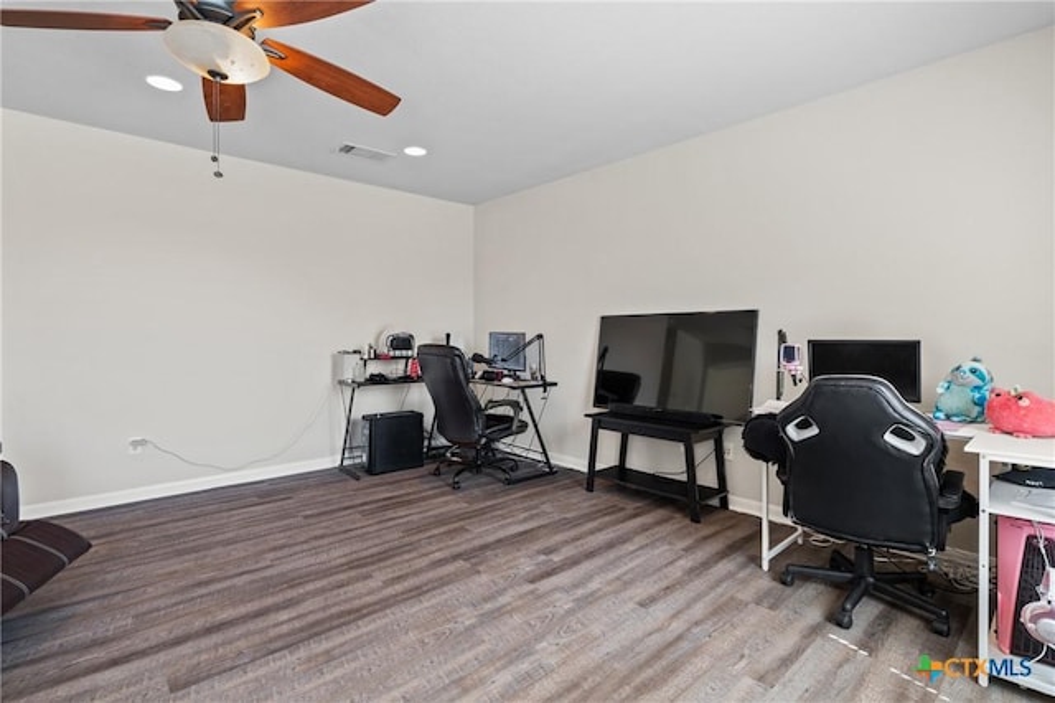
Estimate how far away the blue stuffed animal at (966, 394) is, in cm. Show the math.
Edges: (974, 357), (974, 422)
Physical size ≈ 30.5 cm
Size in pixels = 422 − 357 = 65 px
Focal length ≈ 510 px
Depth = focal length × physical size / size in pixels = 510 × 30.5 / 65 = 239.3 cm
